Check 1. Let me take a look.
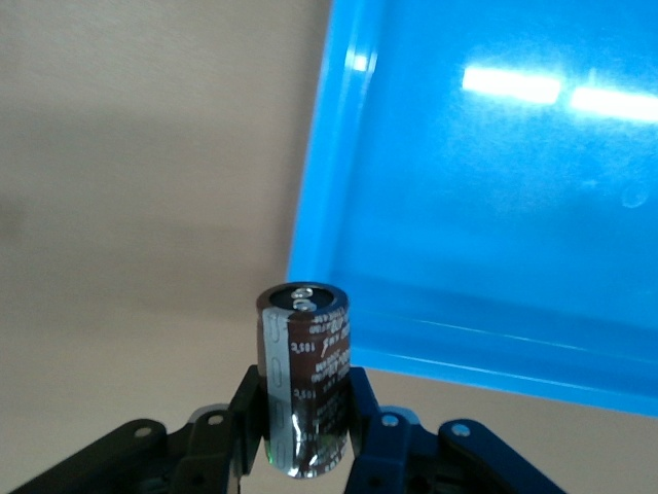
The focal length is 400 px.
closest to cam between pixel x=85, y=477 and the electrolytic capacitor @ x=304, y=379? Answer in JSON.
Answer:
{"result": "pixel x=85, y=477"}
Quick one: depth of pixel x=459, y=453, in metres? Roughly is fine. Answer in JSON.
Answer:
{"result_m": 0.10}
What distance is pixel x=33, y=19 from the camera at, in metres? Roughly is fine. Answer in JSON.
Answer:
{"result_m": 0.22}
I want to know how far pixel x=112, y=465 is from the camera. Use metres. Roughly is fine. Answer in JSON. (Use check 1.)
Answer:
{"result_m": 0.10}
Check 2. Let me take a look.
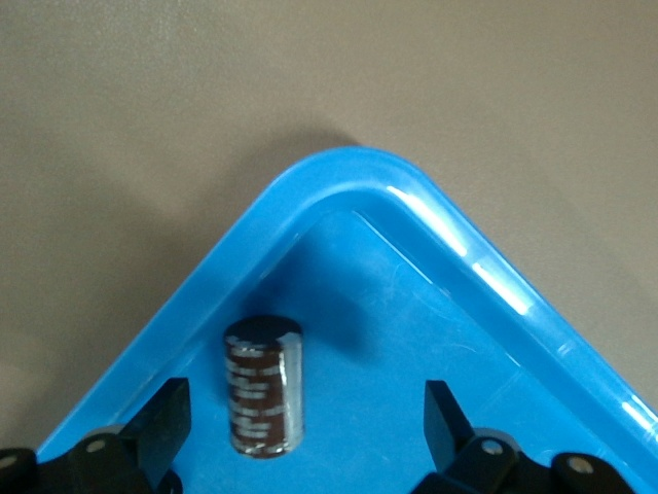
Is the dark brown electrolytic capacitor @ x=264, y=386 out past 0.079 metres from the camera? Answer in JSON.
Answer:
{"result": true}
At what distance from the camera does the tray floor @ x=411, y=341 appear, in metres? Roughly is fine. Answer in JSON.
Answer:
{"result_m": 0.18}
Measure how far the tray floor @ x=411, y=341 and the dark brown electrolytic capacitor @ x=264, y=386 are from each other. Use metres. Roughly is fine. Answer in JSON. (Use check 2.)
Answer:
{"result_m": 0.07}
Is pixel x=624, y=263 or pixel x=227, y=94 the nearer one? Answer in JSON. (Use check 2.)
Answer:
{"result": "pixel x=227, y=94"}
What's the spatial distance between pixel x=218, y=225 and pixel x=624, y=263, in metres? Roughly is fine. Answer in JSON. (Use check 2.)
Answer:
{"result_m": 0.18}
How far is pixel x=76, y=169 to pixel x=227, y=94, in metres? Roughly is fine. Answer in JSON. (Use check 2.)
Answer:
{"result_m": 0.06}
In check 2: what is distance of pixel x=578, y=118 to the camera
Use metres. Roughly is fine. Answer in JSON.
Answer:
{"result_m": 0.16}
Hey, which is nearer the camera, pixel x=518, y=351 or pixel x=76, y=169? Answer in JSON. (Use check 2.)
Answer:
{"result": "pixel x=76, y=169"}
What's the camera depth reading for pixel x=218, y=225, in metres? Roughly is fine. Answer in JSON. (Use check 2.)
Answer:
{"result_m": 0.15}
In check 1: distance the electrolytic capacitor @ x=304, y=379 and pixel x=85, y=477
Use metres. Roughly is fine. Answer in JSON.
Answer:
{"result_m": 0.06}
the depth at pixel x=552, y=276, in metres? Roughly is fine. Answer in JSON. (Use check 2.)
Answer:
{"result_m": 0.18}
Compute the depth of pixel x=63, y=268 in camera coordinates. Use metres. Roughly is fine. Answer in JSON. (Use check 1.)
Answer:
{"result_m": 0.26}
